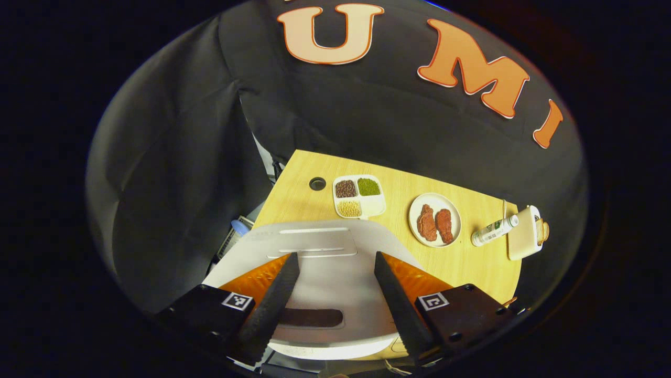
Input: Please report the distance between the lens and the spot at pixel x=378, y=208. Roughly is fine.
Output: Roughly 51 cm.
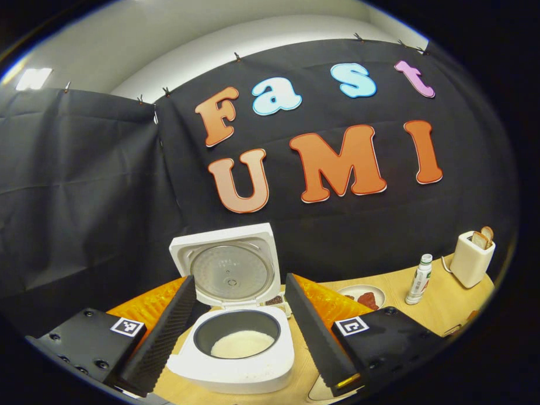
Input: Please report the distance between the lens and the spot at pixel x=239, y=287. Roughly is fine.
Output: Roughly 43 cm.
